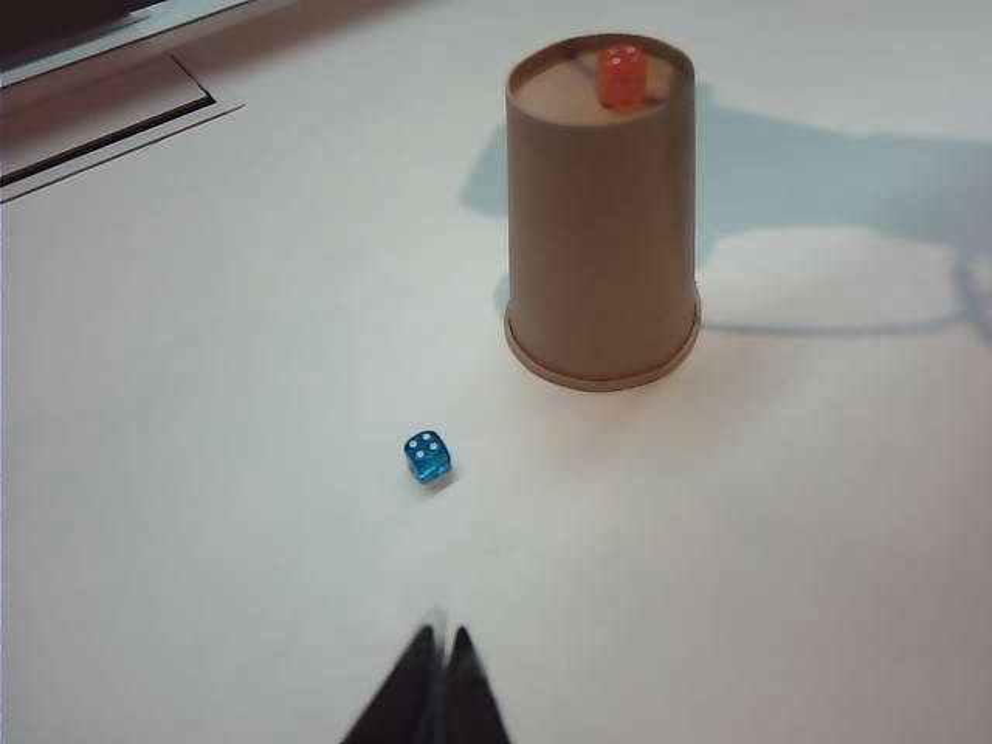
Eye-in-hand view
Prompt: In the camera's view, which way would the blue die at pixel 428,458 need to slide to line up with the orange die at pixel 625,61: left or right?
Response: right

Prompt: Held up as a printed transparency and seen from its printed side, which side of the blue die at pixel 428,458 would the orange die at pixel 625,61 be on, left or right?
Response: right

